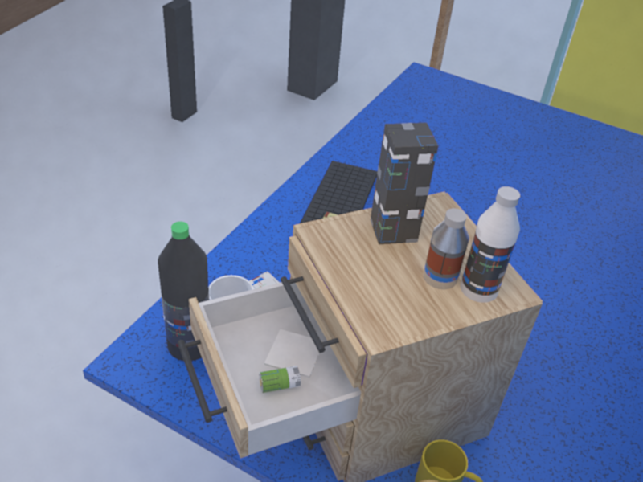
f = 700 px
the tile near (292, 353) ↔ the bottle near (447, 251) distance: 32.6 centimeters
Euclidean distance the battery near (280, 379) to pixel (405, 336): 22.6 centimeters
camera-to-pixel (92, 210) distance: 297.7 centimeters
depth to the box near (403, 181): 106.4 centimeters
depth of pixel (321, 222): 117.7 centimeters
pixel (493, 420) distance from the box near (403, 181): 49.8 centimeters
